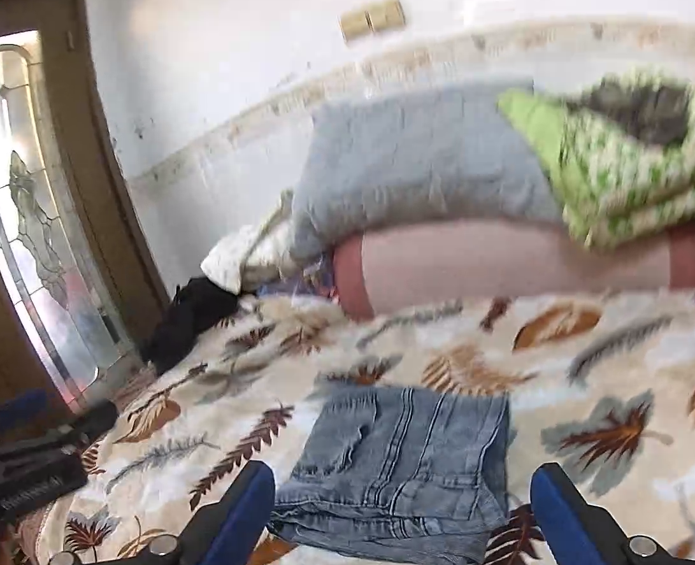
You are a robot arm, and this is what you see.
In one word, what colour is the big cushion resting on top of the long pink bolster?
Grey
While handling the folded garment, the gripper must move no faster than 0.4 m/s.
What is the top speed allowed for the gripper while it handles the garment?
0.4 m/s
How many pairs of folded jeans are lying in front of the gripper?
There is one pair of folded jeans.
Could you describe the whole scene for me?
A folded piece of denim lies on a bed or similar soft surface covered with a cream, leaf-patterned cloth, with gripper fingers on either side of it. Behind it are a pink bolster, a grey cushion and a green and white patterned fabric against a pale wall. A door or window with decorative glass is on the left.
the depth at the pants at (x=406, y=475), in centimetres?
33.2
